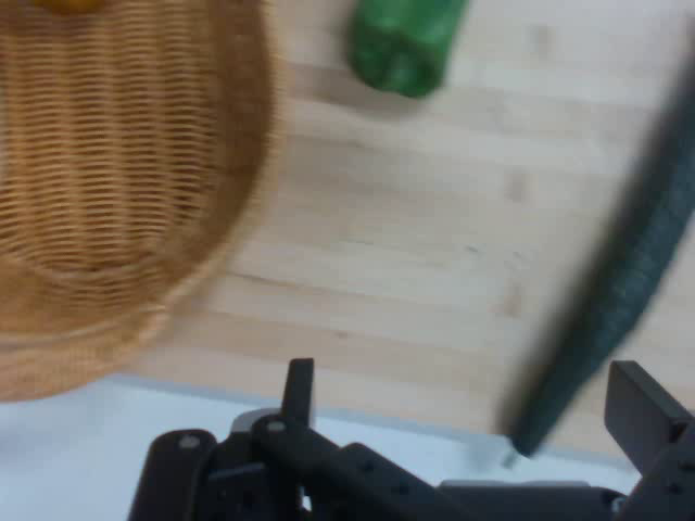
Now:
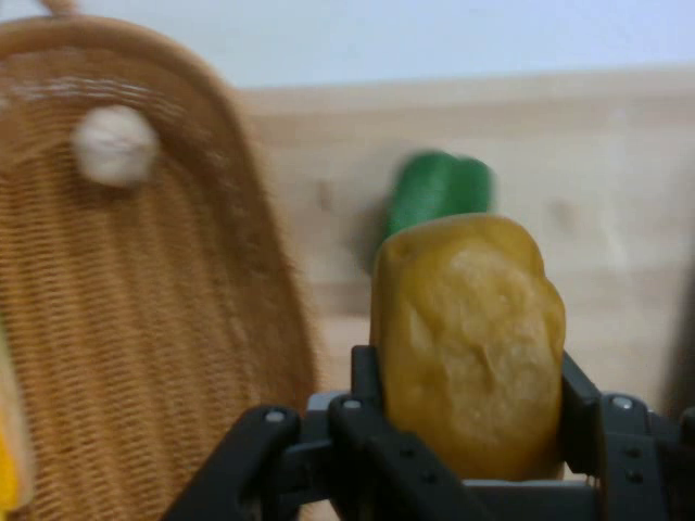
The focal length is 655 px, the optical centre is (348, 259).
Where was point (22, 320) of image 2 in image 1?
[14, 45]
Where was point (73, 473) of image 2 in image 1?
[37, 186]
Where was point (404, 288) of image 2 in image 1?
out of view
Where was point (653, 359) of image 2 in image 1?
[598, 185]
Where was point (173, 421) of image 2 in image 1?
[137, 159]
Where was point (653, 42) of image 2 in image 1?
out of view
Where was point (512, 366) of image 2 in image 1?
out of view
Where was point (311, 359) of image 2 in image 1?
[272, 102]
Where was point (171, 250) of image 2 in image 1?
[163, 5]
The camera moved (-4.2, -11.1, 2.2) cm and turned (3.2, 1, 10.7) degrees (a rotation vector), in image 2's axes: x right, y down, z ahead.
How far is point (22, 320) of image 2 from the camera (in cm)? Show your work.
Same point in image 1: (14, 45)
Lens distortion: small
Corrected for the turn = (14, 45) rotated by (-3.2, -1, -10.7) degrees = (-26, 149)
Disparity in y = 149 - 320 = -171 px
Pixels from centre = 149 - 259 = -110 px
Depth = (focal length * move down - pixels from centre * move ahead) / disparity = (655 * (-11.1) - (-110) * 2.2) / (-171) = (-7270.5 - (-242)) / (-171) = -7028.5 / (-171) = 41.1 cm
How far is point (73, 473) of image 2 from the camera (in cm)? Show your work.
Same point in image 1: (37, 186)
Lens distortion: small
Corrected for the turn = (37, 186) rotated by (-3.2, -1, -10.7) degrees = (19, 283)
Disparity in y = 283 - 473 = -190 px
Pixels from centre = 283 - 259 = 24 px
Depth = (focal length * move down - pixels from centre * move ahead) / disparity = (655 * (-11.1) - 24 * 2.2) / (-190) = (-7270.5 - 52.8) / (-190) = -7323.3 / (-190) = 38.5 cm
